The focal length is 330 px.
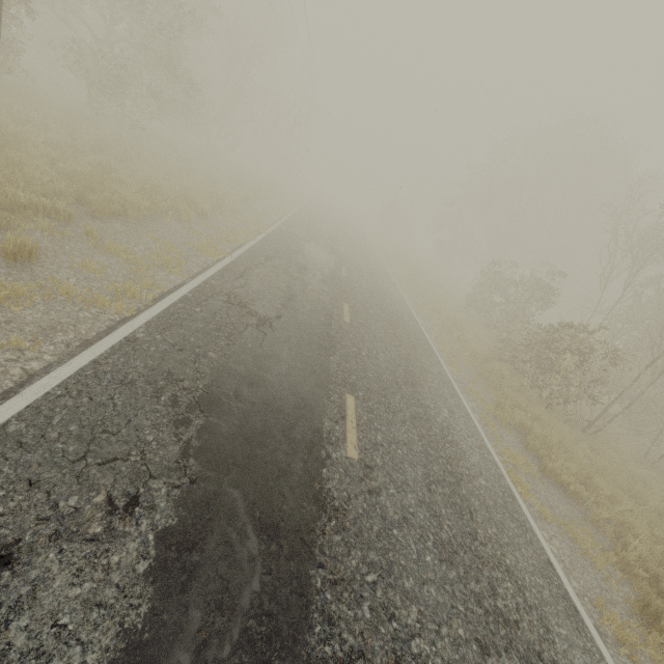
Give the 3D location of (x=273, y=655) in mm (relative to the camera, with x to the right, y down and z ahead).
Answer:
(-432, 2380, 2445)

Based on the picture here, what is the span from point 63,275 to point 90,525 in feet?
14.6

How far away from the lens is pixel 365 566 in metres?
3.37

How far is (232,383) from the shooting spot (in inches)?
189

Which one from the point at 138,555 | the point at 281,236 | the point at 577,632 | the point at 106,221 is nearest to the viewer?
the point at 138,555

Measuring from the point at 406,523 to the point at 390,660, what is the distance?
57.7 inches

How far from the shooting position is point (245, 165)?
3195cm

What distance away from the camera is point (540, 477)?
25.1ft

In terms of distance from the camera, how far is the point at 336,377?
634 cm

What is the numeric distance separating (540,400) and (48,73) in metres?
31.1

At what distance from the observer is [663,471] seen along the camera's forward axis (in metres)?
12.9

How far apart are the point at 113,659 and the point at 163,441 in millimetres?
1740

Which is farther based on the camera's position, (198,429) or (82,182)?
(82,182)

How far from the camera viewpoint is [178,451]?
3.49 metres

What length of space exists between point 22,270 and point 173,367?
9.64 feet

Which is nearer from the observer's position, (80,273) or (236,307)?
(80,273)

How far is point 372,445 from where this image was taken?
16.8 ft

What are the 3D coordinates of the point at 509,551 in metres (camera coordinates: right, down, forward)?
(2.53, 3.12, 4.72)

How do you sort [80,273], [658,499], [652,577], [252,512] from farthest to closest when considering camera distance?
[658,499] > [652,577] > [80,273] > [252,512]

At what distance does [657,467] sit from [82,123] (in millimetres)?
25732

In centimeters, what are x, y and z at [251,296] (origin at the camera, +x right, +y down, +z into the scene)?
(-186, -83, 770)

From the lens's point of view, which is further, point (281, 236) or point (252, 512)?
point (281, 236)

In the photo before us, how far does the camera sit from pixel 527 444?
28.4 feet
